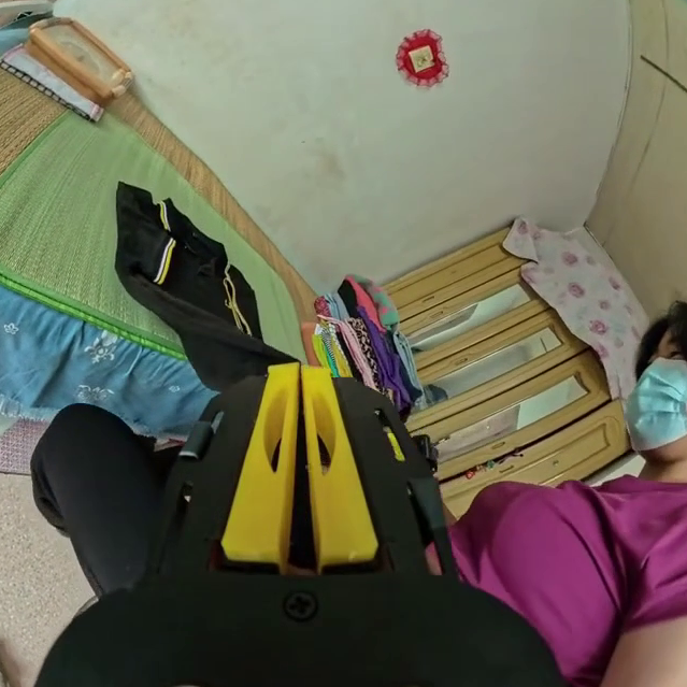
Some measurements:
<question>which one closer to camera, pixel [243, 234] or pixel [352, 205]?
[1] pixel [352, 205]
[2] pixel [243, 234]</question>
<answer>2</answer>
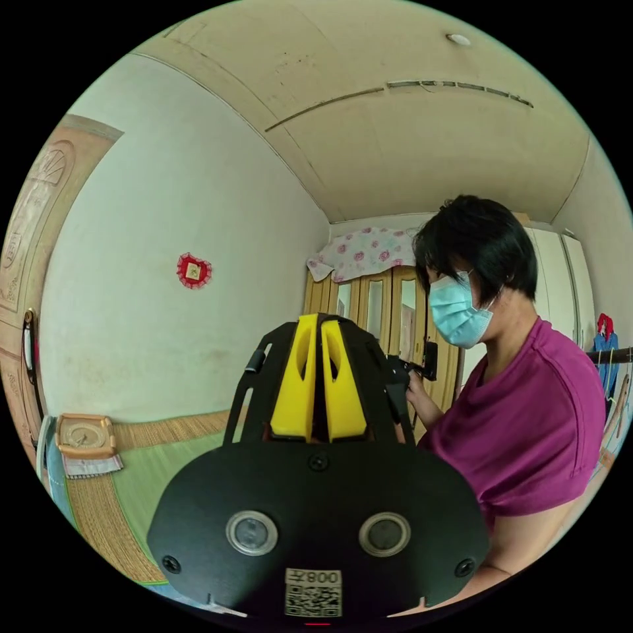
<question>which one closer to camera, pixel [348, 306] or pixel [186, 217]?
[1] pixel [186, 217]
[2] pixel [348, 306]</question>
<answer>1</answer>
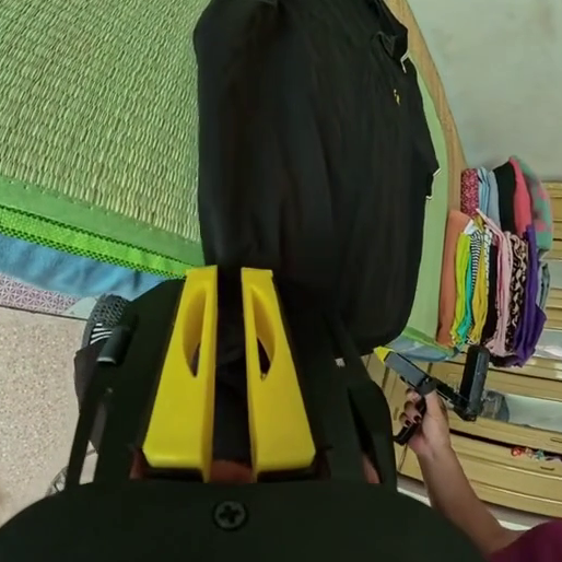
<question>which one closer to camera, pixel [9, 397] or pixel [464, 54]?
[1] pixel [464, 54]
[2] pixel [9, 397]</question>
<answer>2</answer>
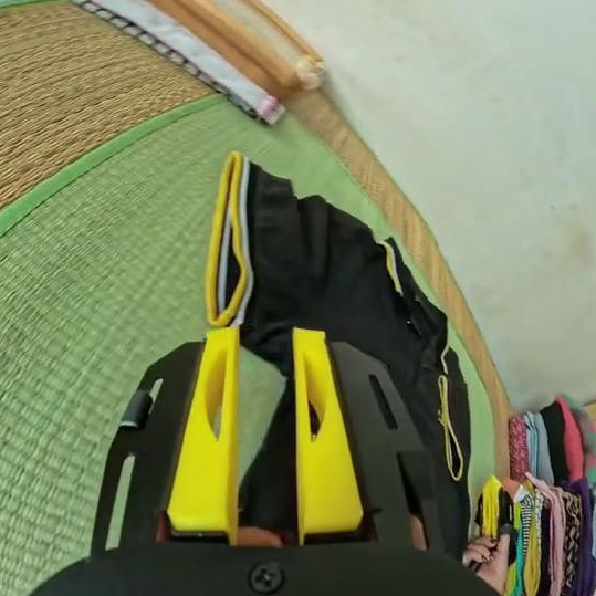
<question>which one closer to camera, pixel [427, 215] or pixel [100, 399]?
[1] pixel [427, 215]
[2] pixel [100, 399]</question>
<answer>2</answer>
